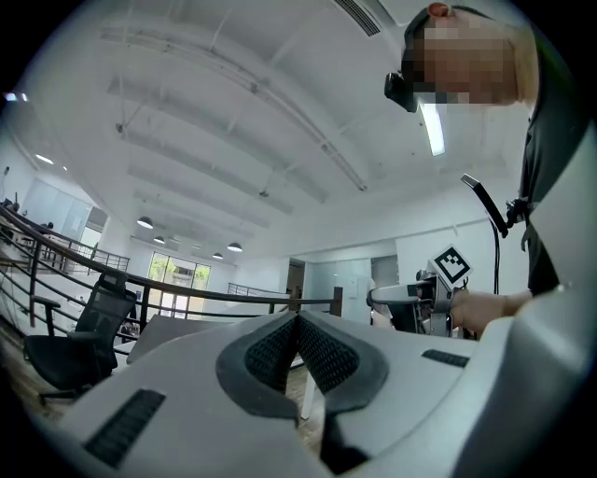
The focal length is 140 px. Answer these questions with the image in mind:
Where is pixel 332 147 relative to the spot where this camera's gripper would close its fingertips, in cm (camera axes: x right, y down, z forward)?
(58.0, -169.8, 204.8)

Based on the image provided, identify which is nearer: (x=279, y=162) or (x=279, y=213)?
(x=279, y=162)

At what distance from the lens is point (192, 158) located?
113.01 inches

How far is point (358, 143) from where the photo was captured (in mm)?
2113

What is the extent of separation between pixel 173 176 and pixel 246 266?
5.01 meters

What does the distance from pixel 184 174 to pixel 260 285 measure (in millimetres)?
4899

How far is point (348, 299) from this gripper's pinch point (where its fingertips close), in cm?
529.9

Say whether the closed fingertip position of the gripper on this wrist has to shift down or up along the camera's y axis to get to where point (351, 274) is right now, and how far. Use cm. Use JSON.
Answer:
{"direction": "down", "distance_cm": 115.3}

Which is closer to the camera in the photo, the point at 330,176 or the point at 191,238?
the point at 330,176

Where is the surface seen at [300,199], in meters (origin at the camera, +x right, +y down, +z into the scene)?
(0.062, -1.305, 4.283)

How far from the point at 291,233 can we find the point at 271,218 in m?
1.44

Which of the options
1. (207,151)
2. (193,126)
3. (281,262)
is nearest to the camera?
(193,126)

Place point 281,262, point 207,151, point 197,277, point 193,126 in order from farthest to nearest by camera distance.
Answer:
point 197,277, point 281,262, point 207,151, point 193,126

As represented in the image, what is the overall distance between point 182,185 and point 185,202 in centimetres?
90.7

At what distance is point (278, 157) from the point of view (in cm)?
282.1

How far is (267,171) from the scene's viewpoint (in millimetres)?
3306

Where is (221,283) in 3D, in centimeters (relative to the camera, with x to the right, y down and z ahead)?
(-432.5, 237.0, 714.0)

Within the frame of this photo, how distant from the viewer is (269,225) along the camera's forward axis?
19.479 feet

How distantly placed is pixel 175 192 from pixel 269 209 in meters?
3.38

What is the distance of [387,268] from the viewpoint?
4.19 m

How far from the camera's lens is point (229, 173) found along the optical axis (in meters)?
3.43

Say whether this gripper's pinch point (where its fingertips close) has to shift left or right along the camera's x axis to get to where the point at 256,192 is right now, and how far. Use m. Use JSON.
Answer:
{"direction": "left", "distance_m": 1.302}

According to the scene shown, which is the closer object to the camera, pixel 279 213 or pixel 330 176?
pixel 330 176

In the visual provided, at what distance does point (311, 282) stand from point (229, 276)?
15.504ft

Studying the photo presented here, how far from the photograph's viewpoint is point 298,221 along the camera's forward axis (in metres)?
4.58

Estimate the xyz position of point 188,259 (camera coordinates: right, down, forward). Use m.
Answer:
(-5.859, 0.960, 6.372)

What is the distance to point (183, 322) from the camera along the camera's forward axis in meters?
0.87
